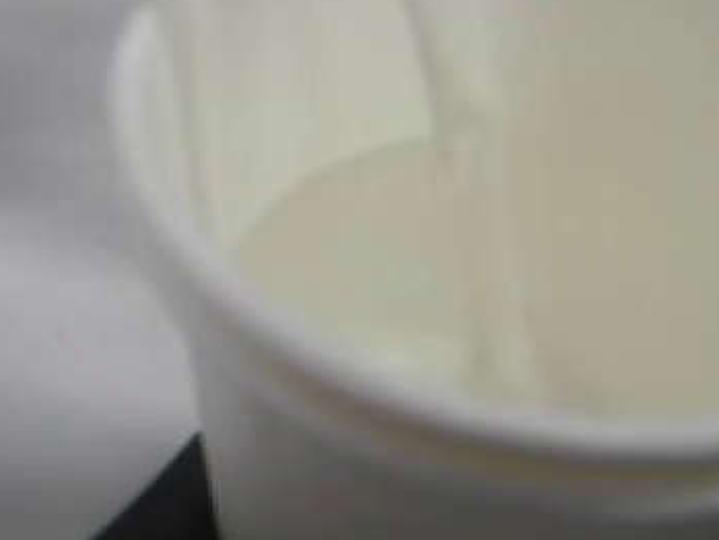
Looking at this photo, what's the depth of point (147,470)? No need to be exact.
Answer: about 0.17 meters
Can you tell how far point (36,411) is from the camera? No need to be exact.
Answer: about 0.17 meters
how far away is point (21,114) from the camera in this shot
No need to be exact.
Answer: about 0.24 meters
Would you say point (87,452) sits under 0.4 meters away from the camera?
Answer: yes
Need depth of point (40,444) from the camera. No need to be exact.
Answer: about 0.17 meters
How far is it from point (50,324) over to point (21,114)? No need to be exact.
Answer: about 0.07 meters
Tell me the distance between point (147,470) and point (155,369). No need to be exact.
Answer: about 0.02 meters
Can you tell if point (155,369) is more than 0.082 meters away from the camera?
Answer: yes
